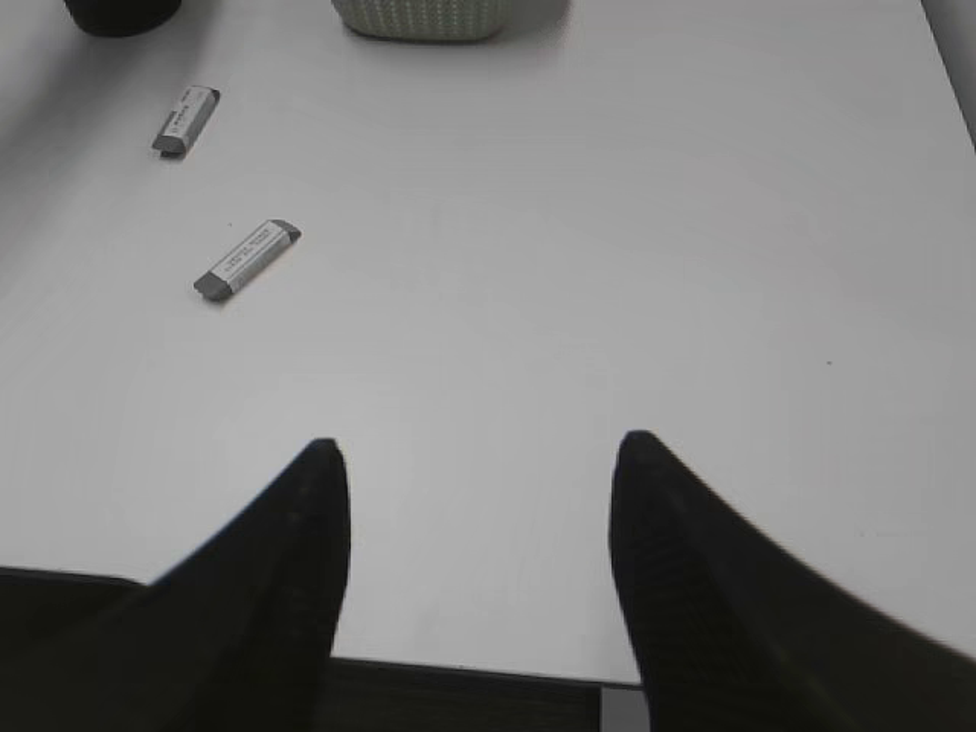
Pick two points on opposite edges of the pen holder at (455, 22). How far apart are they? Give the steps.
Physical size ≈ 11.0 cm
Edges: (343, 20), (507, 20)
Size in the image = 507 - 343 = 164 px
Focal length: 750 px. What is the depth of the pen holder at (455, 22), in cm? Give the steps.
Distance from the camera = focal length × physical size / size in the image = 750 × 11.0 / 164 = 50.3 cm
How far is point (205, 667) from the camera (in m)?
0.064
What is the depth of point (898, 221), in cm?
42.9
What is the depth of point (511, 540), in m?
0.333
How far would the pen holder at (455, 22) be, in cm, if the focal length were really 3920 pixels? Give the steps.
Distance from the camera = focal length × physical size / size in the image = 3920 × 11.0 / 164 = 262.9 cm
